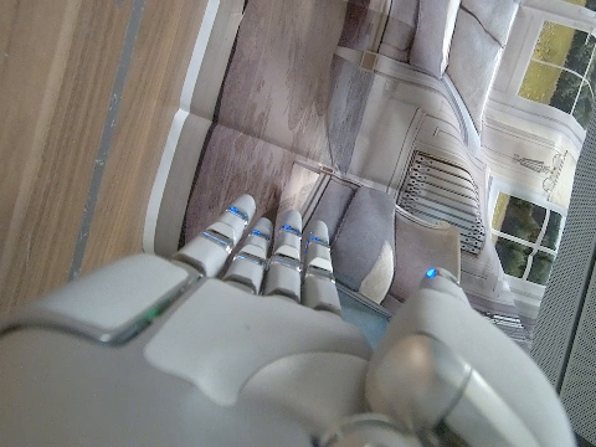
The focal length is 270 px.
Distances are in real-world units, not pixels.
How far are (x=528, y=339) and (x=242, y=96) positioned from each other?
78.1 cm

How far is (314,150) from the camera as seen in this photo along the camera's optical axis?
500mm

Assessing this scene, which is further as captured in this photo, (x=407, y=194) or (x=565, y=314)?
(x=565, y=314)

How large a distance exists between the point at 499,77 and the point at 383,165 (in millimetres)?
358

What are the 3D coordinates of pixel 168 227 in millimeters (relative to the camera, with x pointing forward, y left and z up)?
(464, 205, -7)

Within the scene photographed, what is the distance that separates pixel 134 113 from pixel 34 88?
139mm

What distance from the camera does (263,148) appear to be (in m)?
0.482

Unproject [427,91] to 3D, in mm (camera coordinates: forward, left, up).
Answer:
(457, -224, 209)

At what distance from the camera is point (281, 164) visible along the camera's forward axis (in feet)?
1.577

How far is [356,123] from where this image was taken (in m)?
0.493

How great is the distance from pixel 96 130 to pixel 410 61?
1.481 ft

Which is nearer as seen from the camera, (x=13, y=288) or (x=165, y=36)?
(x=13, y=288)

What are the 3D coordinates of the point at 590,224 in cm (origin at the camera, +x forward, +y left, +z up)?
(104.9, -123.7, -0.2)

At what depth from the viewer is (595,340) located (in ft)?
3.173

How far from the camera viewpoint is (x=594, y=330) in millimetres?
977

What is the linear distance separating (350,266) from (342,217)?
0.083m

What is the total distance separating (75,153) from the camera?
0.882 feet

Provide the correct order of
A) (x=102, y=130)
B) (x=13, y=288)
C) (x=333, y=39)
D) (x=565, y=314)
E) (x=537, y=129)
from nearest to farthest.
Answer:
(x=13, y=288) → (x=102, y=130) → (x=333, y=39) → (x=537, y=129) → (x=565, y=314)

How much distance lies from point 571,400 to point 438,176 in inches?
48.49

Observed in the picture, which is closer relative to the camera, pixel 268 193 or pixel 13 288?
pixel 13 288

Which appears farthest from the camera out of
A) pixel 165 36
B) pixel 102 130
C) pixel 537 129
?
pixel 537 129

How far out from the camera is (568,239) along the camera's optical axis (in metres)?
1.059

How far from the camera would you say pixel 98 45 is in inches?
10.32
